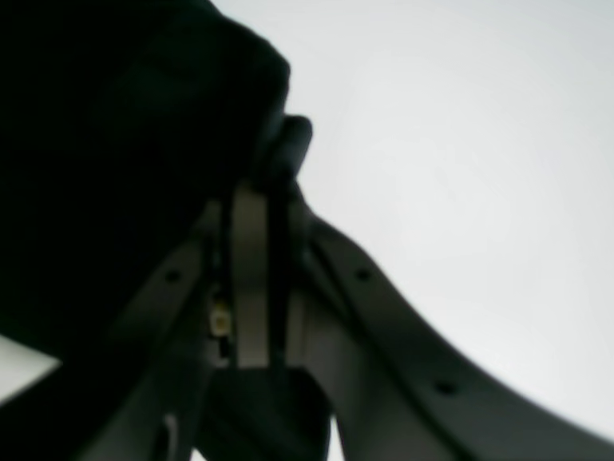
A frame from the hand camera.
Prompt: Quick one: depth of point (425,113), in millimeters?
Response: The distance from the camera to point (425,113) is 210 millimeters.

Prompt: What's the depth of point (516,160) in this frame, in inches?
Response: Point (516,160) is at a depth of 8.4 inches.

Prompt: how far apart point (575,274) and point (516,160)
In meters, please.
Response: Taking depth into account, point (575,274) and point (516,160) are 0.058 meters apart.

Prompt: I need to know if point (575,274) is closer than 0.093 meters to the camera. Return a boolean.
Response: false

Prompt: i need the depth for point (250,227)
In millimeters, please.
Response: The distance between the lens and point (250,227) is 100 millimeters.

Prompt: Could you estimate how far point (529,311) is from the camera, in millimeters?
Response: Looking through the camera, point (529,311) is about 204 millimeters away.

